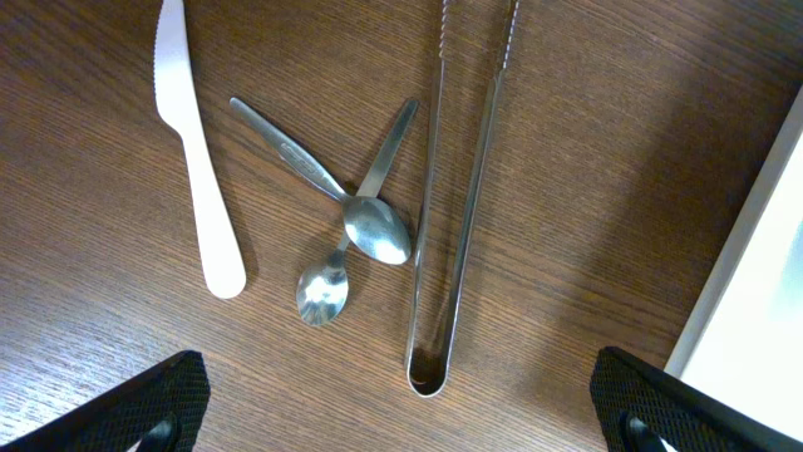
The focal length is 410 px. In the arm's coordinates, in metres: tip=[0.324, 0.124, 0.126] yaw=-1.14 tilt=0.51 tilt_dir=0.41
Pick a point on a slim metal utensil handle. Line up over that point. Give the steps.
Slim metal utensil handle: at (428, 387)
Going straight down, the gripper lands at: (397, 299)
Error right in the image ≈ 0.018 m
Error up in the image ≈ -0.049 m
Image right, in the arm's axes = (cos(yaw), sin(yaw)) = (cos(-1.14), sin(-1.14)) = (0.418, -0.909)
Image up, in the arm's axes = (-sin(yaw), cos(yaw)) = (0.909, 0.418)
Move = error right × image right + error up × image up = 0.018 × (0.418, -0.909) + (-0.049) × (0.909, 0.418) = (-0.037, -0.037) m
Goal = tip + move = (0.324, 0.124) + (-0.037, -0.037) = (0.287, 0.087) m
Distance to move = √((-0.037)² + (-0.037)²) = 0.052 m
Already lined up (within 0.02 m)? 0.052 ≥ 0.02, so no
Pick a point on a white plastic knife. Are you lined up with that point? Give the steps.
White plastic knife: at (177, 104)
Going straight down, the gripper lands at: (397, 299)
Error right in the image ≈ -0.123 m
Error up in the image ≈ 0.108 m
Image right, in the arm's axes = (cos(yaw), sin(yaw)) = (cos(-1.14), sin(-1.14)) = (0.418, -0.909)
Image up, in the arm's axes = (-sin(yaw), cos(yaw)) = (0.909, 0.418)
Move = error right × image right + error up × image up = -0.123 × (0.418, -0.909) + 0.108 × (0.909, 0.418) = (0.047, 0.157) m
Goal = tip + move = (0.324, 0.124) + (0.047, 0.157) = (0.371, 0.281) m
Distance to move = √(0.047² + 0.157²) = 0.164 m
Lined up (within 0.02 m)? 0.164 ≥ 0.02, so no
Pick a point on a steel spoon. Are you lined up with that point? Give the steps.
Steel spoon: at (374, 226)
Going straight down, the gripper lands at: (397, 299)
Error right in the image ≈ -0.012 m
Error up in the image ≈ 0.041 m
Image right, in the arm's axes = (cos(yaw), sin(yaw)) = (cos(-1.14), sin(-1.14)) = (0.418, -0.909)
Image up, in the arm's axes = (-sin(yaw), cos(yaw)) = (0.909, 0.418)
Move = error right × image right + error up × image up = -0.012 × (0.418, -0.909) + 0.041 × (0.909, 0.418) = (0.032, 0.028) m
Goal = tip + move = (0.324, 0.124) + (0.032, 0.028) = (0.356, 0.152) m
Distance to move = √(0.032² + 0.028²) = 0.043 m
Lined up (within 0.02 m)? 0.043 ≥ 0.02, so no
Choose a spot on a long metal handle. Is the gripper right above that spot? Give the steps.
Long metal handle: at (294, 155)
Going straight down, the gripper lands at: (397, 299)
Error right in the image ≈ -0.059 m
Error up in the image ≈ 0.081 m
Image right, in the arm's axes = (cos(yaw), sin(yaw)) = (cos(-1.14), sin(-1.14)) = (0.418, -0.909)
Image up, in the arm's axes = (-sin(yaw), cos(yaw)) = (0.909, 0.418)
Move = error right × image right + error up × image up = -0.059 × (0.418, -0.909) + 0.081 × (0.909, 0.418) = (0.049, 0.087) m
Goal = tip + move = (0.324, 0.124) + (0.049, 0.087) = (0.373, 0.211) m
Distance to move = √(0.049² + 0.087²) = 0.100 m
Lined up (within 0.02 m)? 0.100 ≥ 0.02, so no
